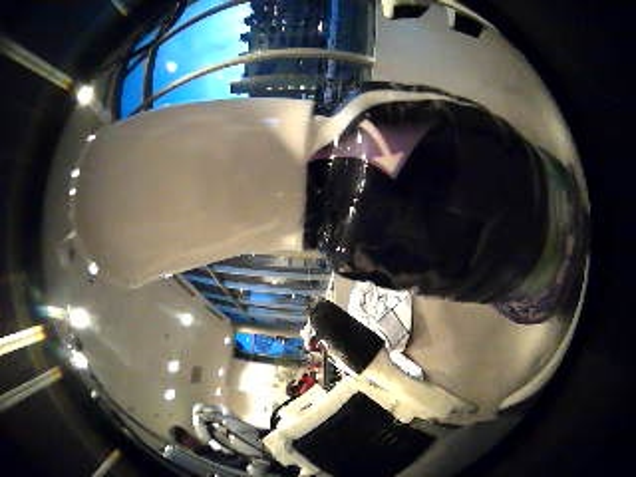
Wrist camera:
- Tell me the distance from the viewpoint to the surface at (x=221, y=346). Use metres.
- approximately 4.29 m
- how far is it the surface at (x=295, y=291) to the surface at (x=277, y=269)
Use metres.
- approximately 0.92 m
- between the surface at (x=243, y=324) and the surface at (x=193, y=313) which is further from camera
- the surface at (x=243, y=324)
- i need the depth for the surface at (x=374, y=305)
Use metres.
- approximately 0.32 m
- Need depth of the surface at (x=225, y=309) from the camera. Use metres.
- approximately 4.74 m
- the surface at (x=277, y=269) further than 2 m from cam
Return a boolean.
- true
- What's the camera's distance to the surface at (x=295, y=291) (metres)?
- approximately 4.08 m
